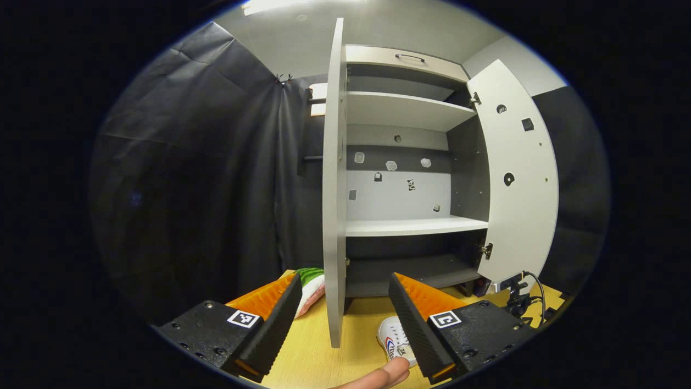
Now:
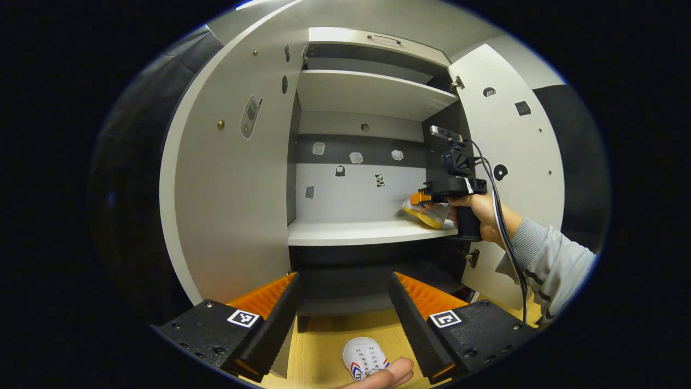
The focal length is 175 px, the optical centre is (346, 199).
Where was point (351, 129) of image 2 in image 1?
[386, 140]
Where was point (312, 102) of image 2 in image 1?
[353, 116]
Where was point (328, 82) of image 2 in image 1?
[367, 102]
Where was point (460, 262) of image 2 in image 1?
[477, 254]
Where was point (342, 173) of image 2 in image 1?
[379, 178]
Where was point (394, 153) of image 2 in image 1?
[423, 161]
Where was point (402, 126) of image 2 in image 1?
[430, 136]
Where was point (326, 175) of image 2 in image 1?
[366, 181]
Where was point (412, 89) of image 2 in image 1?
[437, 107]
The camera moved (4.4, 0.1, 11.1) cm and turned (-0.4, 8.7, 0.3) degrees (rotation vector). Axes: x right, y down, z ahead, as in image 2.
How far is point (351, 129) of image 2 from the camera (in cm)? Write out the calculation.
Same point in image 1: (386, 140)
Lens distortion: too large to triangulate
Depth ≈ 58.5 cm
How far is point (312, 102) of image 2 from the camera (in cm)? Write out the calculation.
Same point in image 1: (353, 116)
Lens distortion: too large to triangulate
Depth ≈ 49.7 cm
